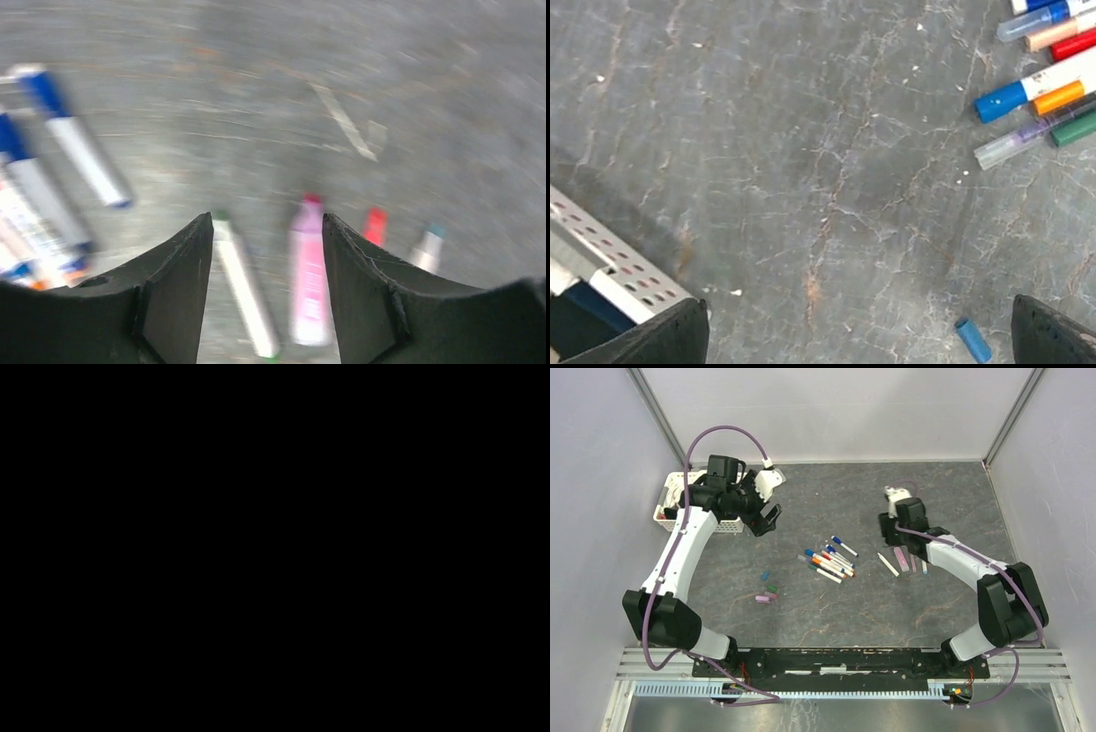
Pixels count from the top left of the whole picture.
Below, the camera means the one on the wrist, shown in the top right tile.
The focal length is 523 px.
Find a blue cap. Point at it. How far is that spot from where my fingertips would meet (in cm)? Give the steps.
Where the fingertips would meet: pixel (857, 306), depth ≈ 14.9 cm
Blue cap: pixel (972, 340), depth ≈ 35.5 cm
Forward = object depth − fingertip depth = 35.5 − 14.9 = 20.6 cm
Right of the fingertips ≈ 7.6 cm
Down from the fingertips ≈ 4.9 cm
Total distance = √(forward² + right² + down²) = √(20.6² + 7.6² + 4.9²) = 22.5 cm
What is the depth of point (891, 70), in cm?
34.9
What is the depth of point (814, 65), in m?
0.36
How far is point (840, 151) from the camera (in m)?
0.36
